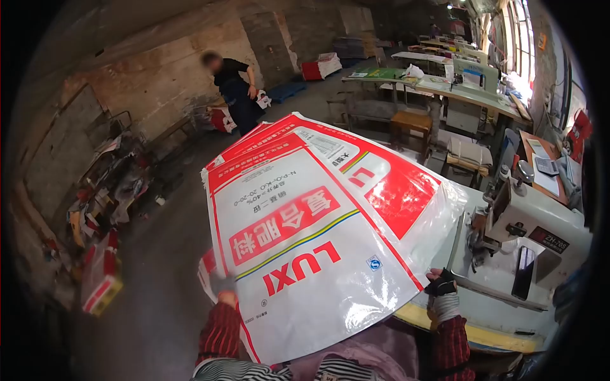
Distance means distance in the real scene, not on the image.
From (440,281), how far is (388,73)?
1.994 meters

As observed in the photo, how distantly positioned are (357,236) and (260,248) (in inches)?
11.77

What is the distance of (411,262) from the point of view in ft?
1.483

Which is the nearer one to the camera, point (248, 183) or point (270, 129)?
point (248, 183)

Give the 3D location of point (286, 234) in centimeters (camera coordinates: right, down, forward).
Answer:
(-4.4, 15.5, 59.3)

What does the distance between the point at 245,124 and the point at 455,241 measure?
93.51 inches

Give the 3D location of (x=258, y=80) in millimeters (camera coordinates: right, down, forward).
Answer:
(-991, -2472, 4106)

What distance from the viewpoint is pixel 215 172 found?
96.1 centimetres

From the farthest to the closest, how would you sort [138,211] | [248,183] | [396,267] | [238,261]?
[138,211] > [248,183] > [238,261] > [396,267]

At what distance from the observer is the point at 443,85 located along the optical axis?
1.263 meters

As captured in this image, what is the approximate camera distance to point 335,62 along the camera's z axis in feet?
14.855

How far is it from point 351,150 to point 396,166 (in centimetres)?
20.9

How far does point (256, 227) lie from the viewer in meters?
0.643

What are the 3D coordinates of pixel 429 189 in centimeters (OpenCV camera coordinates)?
(46.6, 1.8, 59.4)

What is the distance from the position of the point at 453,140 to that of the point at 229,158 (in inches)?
57.40

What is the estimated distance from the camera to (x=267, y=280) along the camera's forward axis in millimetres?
512

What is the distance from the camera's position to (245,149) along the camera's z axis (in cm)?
104.6

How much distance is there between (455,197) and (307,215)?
1.769 ft

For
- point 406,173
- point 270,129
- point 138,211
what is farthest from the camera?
point 138,211

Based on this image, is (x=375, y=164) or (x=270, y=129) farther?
(x=270, y=129)

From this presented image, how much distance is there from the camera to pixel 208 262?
117.7 cm

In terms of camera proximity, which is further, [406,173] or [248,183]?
[248,183]

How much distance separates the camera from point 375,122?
7.191ft
